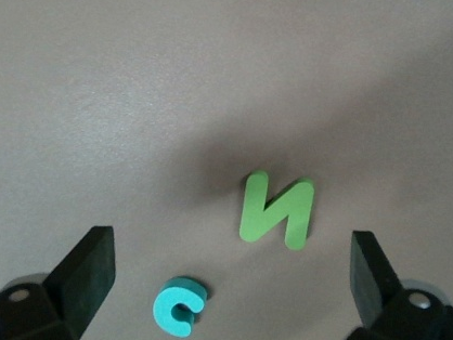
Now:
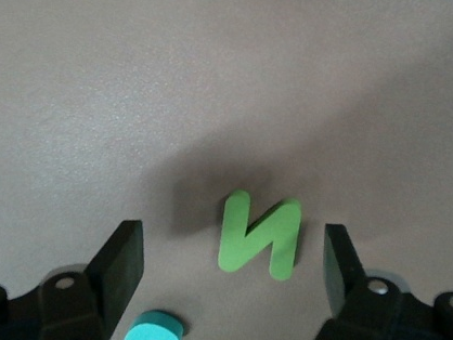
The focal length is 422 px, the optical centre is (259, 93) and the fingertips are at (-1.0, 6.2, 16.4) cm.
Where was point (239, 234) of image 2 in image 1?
[258, 209]
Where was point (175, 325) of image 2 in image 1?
[199, 289]
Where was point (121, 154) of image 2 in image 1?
[154, 137]
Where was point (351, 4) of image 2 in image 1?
[361, 6]
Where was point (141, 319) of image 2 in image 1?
[170, 284]
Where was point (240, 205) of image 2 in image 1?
[259, 183]
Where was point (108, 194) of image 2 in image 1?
[142, 172]
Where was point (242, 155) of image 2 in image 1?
[261, 138]
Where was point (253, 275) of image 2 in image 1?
[269, 245]
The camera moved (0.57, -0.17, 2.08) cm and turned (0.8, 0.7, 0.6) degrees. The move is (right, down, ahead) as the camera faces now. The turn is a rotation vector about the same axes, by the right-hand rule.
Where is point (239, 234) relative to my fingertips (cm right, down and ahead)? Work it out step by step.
In image 1: (258, 209)
Lens distortion: small
Without the rotation = (258, 209) rotated by (-0.8, -0.7, -0.6) degrees = (254, 215)
Shift in y = 215 - 234 = -19 px
Pixels from centre = 215 - 93 = 122 px
Depth = (focal length * move down - pixels from centre * move ahead) / shift = (422 * (-0.17) - 122 * 2.08) / (-19) = (-71.74 - 253.76) / (-19) = -325.5 / (-19) = 17.1 cm
Right of the camera = (x - centre x) * depth / focal length = (239 - 259) * 17.1 / 422 = -0.8 cm
Down from the camera = (y - centre y) * depth / focal length = (234 - 93) * 17.1 / 422 = 5.7 cm
From the fingertips = (right, down, depth) - fingertips = (-0.8, 5.7, 17.1) - (-1.0, 6.2, 16.4) = (0.2, -0.5, 0.7) cm
Between the fingers? maybe
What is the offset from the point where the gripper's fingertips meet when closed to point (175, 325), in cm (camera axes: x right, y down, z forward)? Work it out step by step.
In image 1: (199, 289)
Lens distortion: small
Without the rotation = (199, 289) rotated by (-0.8, -0.7, -0.6) degrees = (195, 297)
Shift in y = 297 - 325 = -28 px
Pixels from centre = 297 - 93 = 204 px
Depth = (focal length * move down - pixels from centre * move ahead) / shift = (422 * (-0.17) - 204 * 2.08) / (-28) = (-71.74 - 424.32) / (-28) = -496.06 / (-28) = 17.7 cm
Right of the camera ≈ -3.6 cm
Down from the camera ≈ 9.9 cm
From the fingertips = (right, down, depth) - fingertips = (-3.6, 9.9, 17.7) - (-1.0, 6.2, 16.4) = (-2.6, 3.7, 1.3) cm
Between the fingers? no
